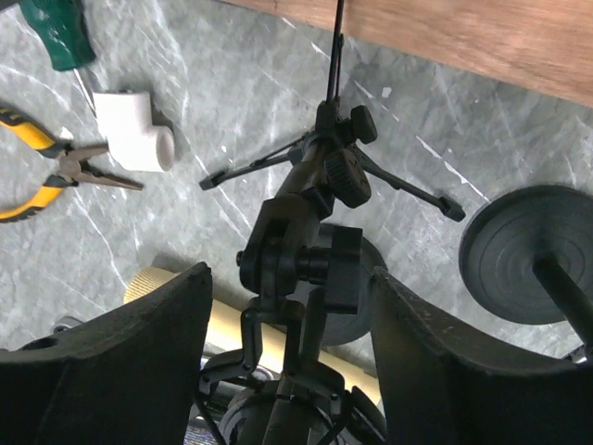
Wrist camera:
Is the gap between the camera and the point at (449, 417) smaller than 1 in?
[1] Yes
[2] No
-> 2
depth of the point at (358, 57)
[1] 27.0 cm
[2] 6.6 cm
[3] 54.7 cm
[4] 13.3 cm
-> 1
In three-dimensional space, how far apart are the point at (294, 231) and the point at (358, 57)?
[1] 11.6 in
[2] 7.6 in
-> 2
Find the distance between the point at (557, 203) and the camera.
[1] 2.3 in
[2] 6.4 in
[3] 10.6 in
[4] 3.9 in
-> 3
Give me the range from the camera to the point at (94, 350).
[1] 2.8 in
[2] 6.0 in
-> 1
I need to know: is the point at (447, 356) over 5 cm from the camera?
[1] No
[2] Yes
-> 2
